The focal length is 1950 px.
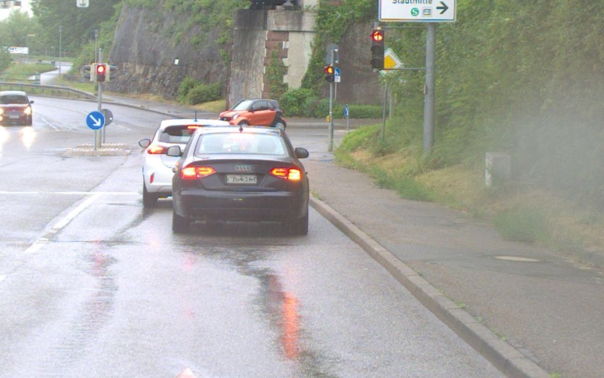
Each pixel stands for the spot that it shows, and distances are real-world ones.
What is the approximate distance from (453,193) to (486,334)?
20.1 meters

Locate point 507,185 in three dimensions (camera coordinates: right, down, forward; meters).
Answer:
(3.16, -0.06, 30.04)

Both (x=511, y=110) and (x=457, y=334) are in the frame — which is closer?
(x=457, y=334)

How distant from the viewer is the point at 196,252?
21859mm

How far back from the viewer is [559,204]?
27903 mm

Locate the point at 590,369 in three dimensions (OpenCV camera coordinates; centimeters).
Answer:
(173, 107, 1176)

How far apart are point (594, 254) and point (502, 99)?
14992 mm

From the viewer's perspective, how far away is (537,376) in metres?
11.5

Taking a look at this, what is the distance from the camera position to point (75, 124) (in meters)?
59.9

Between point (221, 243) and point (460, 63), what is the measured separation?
20350mm

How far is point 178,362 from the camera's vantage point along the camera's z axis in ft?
41.0

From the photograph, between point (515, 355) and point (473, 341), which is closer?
point (515, 355)

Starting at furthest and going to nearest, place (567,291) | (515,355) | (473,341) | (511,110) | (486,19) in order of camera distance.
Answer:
1. (486,19)
2. (511,110)
3. (567,291)
4. (473,341)
5. (515,355)

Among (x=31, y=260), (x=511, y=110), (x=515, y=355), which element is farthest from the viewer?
(x=511, y=110)

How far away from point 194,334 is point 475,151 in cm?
2573

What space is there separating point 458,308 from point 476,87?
2429 cm

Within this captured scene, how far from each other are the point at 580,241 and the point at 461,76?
2149 centimetres

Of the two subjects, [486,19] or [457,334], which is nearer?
[457,334]

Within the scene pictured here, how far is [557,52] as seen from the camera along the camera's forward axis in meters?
30.0

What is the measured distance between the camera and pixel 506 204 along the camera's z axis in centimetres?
2970

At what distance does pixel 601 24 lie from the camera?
2554cm

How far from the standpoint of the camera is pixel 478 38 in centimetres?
4302

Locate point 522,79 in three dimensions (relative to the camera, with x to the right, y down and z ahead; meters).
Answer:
(3.71, -1.84, 32.94)
